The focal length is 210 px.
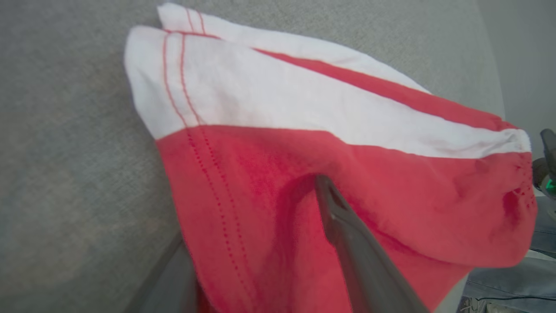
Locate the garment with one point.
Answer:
(391,200)

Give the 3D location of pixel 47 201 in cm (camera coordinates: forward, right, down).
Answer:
(6.6, -7.6, 1.1)

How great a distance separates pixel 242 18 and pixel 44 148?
4.24 inches

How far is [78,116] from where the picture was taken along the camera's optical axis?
0.233 ft

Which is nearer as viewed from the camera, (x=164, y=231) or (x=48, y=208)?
(x=48, y=208)

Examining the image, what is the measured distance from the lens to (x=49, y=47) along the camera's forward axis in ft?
0.228

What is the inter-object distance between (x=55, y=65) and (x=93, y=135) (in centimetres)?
2.7

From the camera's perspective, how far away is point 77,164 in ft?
0.227

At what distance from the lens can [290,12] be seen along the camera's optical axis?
0.445 ft

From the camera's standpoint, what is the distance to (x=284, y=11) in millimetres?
133

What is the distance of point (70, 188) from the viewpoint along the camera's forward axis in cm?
6.7

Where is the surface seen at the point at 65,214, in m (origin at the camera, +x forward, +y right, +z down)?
(0.066, -0.069, 0.015)

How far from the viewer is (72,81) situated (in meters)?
0.070

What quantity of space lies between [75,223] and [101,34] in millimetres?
70

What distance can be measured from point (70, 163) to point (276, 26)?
124 millimetres

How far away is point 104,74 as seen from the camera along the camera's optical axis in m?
0.077
